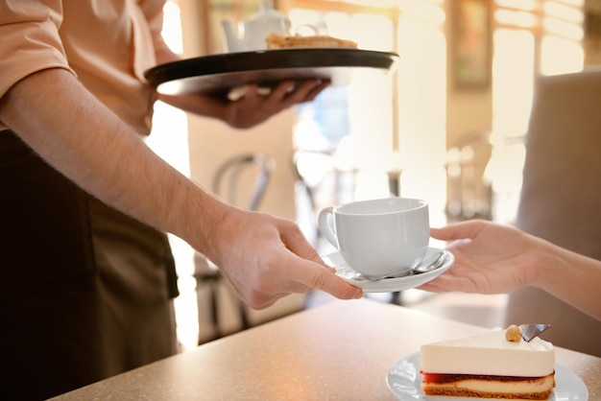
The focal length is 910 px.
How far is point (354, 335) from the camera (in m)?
1.21
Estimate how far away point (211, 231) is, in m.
1.05
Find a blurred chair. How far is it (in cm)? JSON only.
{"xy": [242, 195], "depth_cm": 317.4}
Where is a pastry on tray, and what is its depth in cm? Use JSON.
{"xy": [306, 41], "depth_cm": 132.4}
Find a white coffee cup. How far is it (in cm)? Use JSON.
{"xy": [378, 234], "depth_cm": 102.6}
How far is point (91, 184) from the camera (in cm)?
106.4
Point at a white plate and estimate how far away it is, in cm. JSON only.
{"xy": [389, 282], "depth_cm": 100.1}
